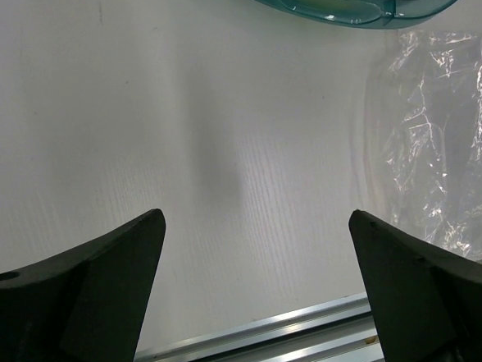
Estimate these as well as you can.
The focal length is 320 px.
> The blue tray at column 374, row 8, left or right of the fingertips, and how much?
0.085 m to the right.
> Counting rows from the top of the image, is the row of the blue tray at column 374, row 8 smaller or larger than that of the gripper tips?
Smaller.
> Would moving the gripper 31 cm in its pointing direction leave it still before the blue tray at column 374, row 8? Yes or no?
No.
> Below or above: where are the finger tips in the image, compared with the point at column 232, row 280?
Above.
